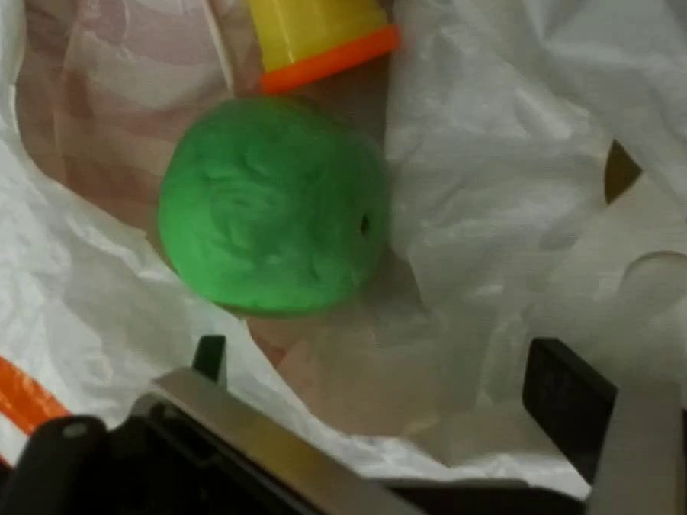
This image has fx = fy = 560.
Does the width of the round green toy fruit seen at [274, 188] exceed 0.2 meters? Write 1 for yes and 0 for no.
0

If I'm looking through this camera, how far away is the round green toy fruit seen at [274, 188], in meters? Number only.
0.161

